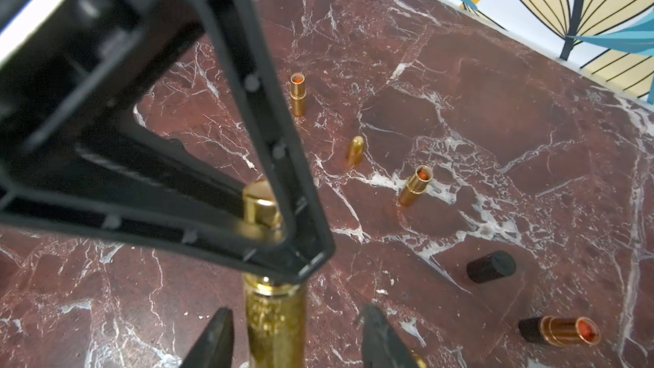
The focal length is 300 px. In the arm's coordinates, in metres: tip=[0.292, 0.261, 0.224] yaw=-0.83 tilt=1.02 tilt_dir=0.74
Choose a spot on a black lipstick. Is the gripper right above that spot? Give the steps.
Black lipstick: at (558, 331)
Where the gripper would land: (296, 322)
Error right in the picture ≈ 0.204 m
Error up in the picture ≈ 0.006 m, ignoring height (the point only appears below the landing spot because of the viewpoint)
Picture right, in the arm's axes = (cos(yaw), sin(yaw)) = (cos(-0.83), sin(-0.83)) = (0.675, -0.738)
Picture up, in the arm's axes = (-sin(yaw), cos(yaw)) = (0.738, 0.675)
Move = error right × picture right + error up × picture up = 0.204 × (0.675, -0.738) + 0.006 × (0.738, 0.675) = (0.142, -0.147) m
Target = tip + move = (0.292, 0.261) + (0.142, -0.147) = (0.434, 0.114) m
Distance to move = √(0.142² + (-0.147)²) = 0.204 m
Lined up (within 0.02 m)? 0.204 ≥ 0.02, so no
